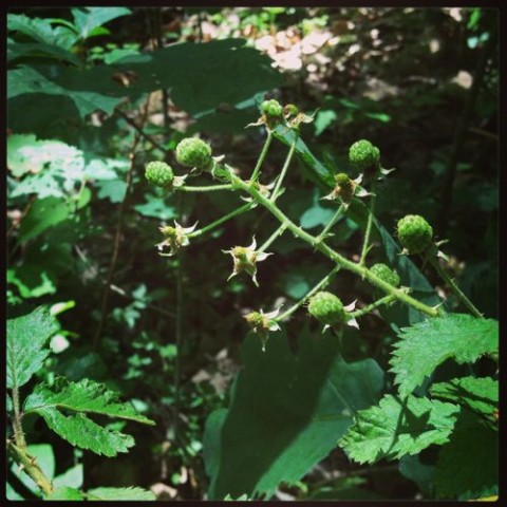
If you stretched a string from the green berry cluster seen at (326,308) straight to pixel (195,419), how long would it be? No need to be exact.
I'd say 28 cm.
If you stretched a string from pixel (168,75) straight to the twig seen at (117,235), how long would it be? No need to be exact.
I'd say 11 cm.
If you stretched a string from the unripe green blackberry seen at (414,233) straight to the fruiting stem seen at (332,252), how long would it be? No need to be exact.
I'd say 3 cm.
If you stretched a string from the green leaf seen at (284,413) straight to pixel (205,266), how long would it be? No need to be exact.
I'd say 25 cm.
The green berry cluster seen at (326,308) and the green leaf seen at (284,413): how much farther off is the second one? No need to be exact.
13 cm behind.
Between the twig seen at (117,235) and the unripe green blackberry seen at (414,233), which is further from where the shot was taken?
The twig, by depth.
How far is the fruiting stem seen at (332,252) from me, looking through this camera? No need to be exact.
Approximately 29 cm.
